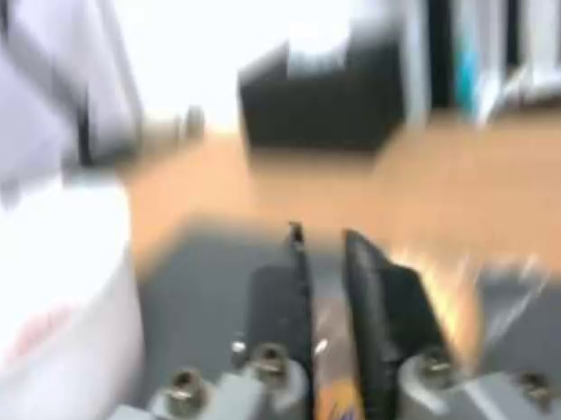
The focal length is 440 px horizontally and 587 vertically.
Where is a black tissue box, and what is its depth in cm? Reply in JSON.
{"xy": [348, 106], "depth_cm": 52.9}
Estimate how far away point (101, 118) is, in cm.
99.3
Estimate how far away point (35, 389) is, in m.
0.262
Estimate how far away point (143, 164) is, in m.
0.816
